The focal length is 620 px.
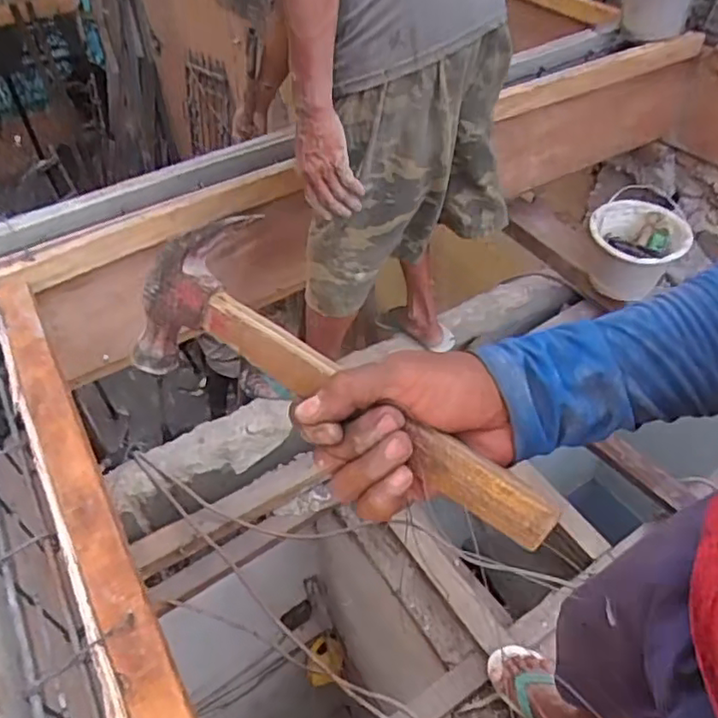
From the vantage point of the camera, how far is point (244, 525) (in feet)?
4.49

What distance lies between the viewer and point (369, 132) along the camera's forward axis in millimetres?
929

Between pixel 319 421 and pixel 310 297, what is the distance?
88.0cm

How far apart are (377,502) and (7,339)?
0.89m

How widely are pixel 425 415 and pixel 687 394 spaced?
0.16 m

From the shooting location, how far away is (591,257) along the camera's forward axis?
172.3 cm

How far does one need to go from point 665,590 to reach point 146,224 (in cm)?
106.6

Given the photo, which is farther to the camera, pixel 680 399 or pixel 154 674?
pixel 154 674

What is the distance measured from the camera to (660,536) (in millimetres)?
623

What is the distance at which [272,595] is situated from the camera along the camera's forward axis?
206.6 centimetres

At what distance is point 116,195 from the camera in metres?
1.30

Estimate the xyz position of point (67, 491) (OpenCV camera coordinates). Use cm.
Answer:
(-37.9, 17.3, 80.9)

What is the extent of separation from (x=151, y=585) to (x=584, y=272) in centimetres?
135.2

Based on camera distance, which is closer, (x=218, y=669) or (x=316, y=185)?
(x=316, y=185)

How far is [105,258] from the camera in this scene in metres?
1.20

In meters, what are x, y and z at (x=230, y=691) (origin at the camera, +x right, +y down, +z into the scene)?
(-0.457, 1.180, 2.204)

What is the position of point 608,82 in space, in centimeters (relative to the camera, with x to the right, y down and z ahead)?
(66.5, -73.8, 165.7)

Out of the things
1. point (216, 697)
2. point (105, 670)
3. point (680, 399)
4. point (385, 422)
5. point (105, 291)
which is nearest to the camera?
point (385, 422)

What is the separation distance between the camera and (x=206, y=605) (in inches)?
54.04

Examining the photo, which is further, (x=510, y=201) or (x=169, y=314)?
(x=510, y=201)

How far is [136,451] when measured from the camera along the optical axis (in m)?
1.36

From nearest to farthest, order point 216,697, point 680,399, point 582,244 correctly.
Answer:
point 680,399
point 582,244
point 216,697

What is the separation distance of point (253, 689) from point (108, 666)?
186.5 cm
